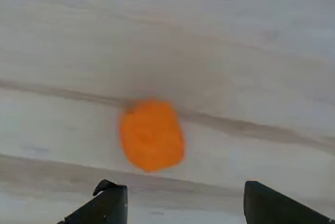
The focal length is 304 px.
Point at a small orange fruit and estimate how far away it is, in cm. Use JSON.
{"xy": [151, 135], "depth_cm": 17.0}
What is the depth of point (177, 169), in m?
0.208
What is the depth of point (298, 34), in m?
0.188
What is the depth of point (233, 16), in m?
0.181
